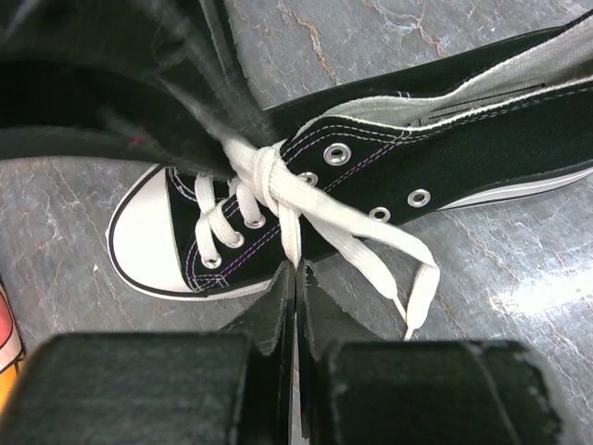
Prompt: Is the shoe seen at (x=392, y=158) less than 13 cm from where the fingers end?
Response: yes

